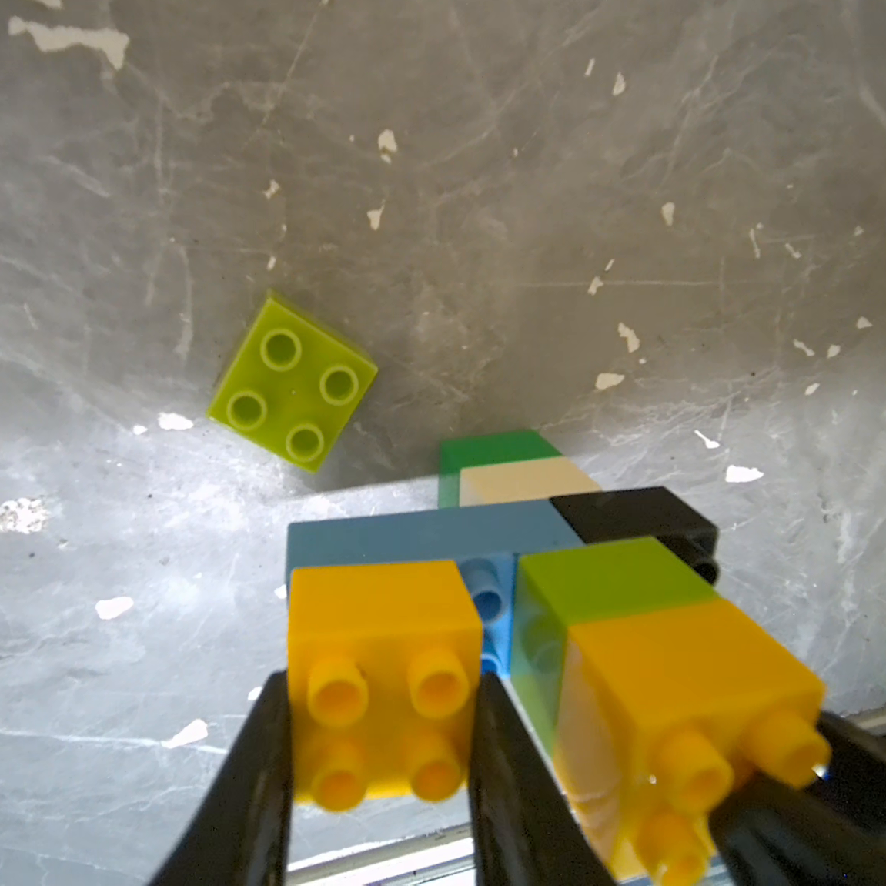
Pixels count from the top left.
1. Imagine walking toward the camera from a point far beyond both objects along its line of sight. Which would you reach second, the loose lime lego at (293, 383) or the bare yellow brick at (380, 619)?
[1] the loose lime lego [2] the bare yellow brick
[2]
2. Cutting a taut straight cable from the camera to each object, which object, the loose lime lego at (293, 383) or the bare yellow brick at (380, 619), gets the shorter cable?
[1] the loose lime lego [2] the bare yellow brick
[2]
